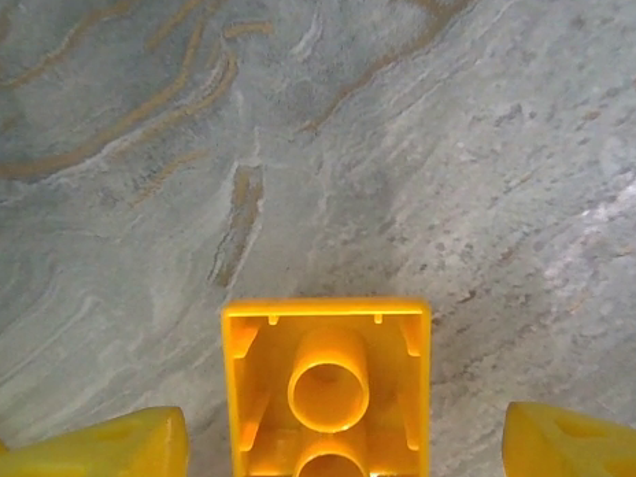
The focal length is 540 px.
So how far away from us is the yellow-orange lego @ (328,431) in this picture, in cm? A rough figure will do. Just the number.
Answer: 9
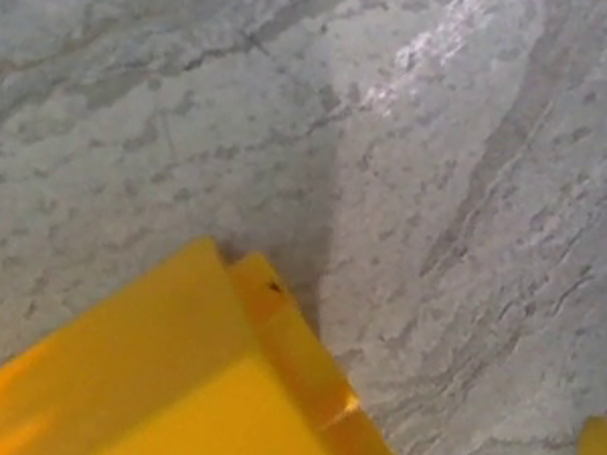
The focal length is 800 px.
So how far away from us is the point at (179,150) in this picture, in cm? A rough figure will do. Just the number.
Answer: 10
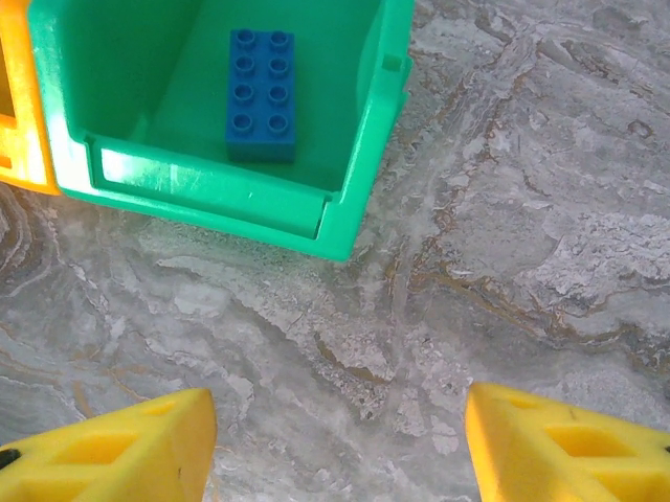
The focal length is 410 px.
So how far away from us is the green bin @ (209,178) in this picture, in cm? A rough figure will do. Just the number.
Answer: 16
